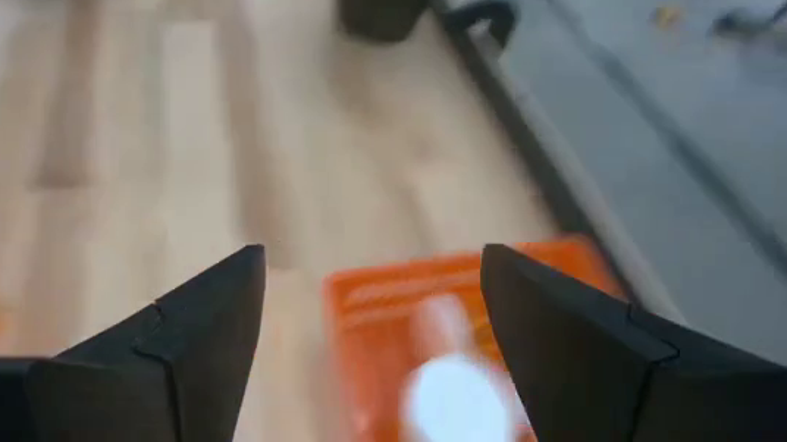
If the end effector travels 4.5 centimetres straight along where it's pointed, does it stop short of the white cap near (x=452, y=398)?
Yes
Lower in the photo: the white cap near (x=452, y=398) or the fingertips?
The white cap near (x=452, y=398)
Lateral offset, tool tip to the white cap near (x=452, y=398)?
Right: 4.1 centimetres
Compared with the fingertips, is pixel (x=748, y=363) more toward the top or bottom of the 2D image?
Bottom
